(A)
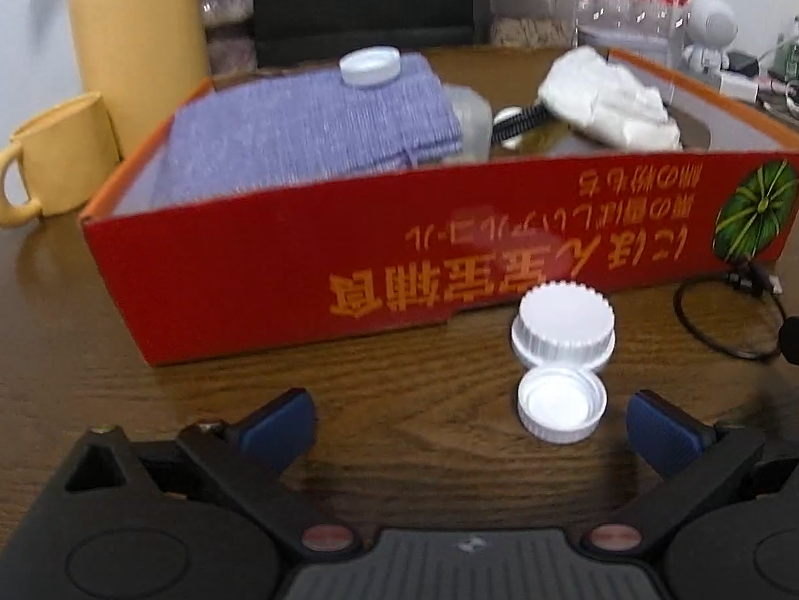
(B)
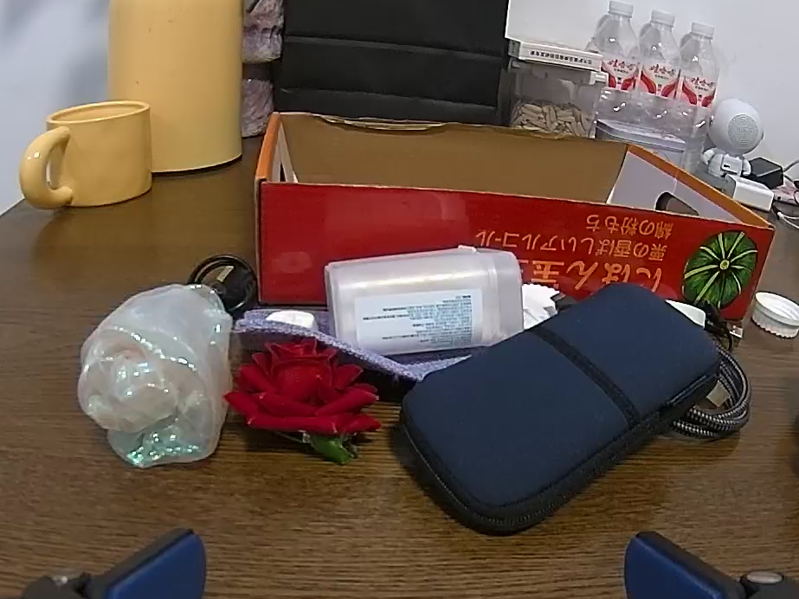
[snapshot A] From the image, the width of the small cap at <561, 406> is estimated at 0.030 m.
